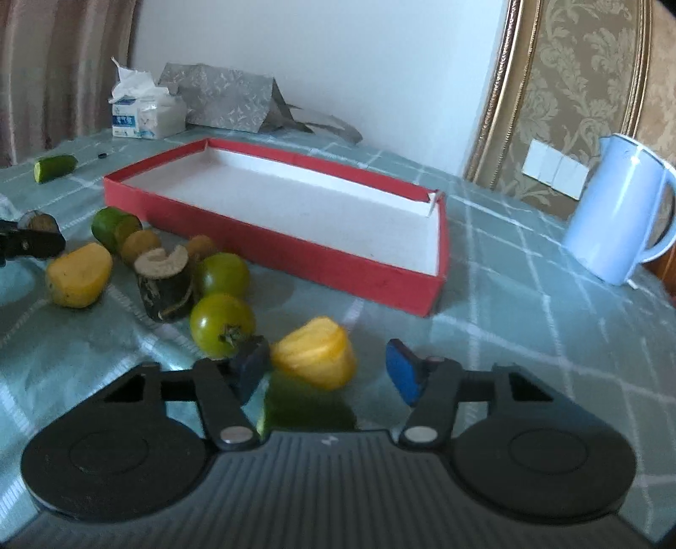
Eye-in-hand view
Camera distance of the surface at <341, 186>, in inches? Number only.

14.6

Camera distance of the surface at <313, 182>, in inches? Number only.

14.8

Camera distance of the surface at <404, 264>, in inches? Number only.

10.5

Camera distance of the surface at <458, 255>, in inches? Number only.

12.2

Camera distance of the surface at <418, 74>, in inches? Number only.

26.0

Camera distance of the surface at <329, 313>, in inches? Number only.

8.1

